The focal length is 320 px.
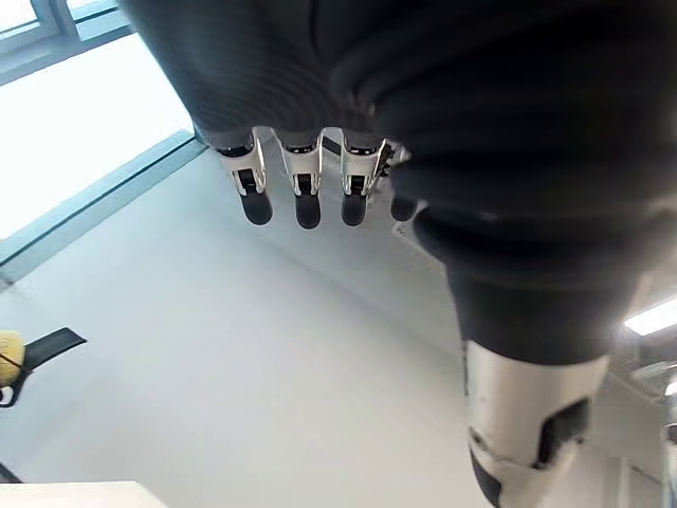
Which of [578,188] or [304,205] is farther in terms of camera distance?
[304,205]

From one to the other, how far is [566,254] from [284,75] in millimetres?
63

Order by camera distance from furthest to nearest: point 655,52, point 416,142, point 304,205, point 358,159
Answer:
1. point 304,205
2. point 358,159
3. point 416,142
4. point 655,52

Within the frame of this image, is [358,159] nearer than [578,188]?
No

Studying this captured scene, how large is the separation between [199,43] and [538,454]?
0.373 feet

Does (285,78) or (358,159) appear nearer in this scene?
(285,78)

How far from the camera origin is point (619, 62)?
0.037m

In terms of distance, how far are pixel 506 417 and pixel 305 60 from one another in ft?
0.270

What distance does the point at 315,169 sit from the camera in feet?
0.556

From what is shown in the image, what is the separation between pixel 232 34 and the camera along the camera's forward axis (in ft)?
0.199

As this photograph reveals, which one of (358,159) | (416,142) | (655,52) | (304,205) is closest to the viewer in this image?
(655,52)

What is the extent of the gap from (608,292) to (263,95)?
0.273 feet

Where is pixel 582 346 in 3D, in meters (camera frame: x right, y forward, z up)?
(0.041, 0.056, -0.015)

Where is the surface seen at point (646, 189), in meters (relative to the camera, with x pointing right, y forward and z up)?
(0.042, 0.045, 0.010)

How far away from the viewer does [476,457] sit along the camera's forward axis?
94 millimetres

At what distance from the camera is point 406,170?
0.221 feet

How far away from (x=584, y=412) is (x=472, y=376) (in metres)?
0.024

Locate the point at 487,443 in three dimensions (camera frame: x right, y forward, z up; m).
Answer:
(0.034, 0.078, -0.045)

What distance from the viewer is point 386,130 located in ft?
0.217

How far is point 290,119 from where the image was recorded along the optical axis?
93 millimetres

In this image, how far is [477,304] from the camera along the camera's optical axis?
0.199 feet

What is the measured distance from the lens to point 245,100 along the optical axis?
84 millimetres

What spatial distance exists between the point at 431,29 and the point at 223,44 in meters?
0.043
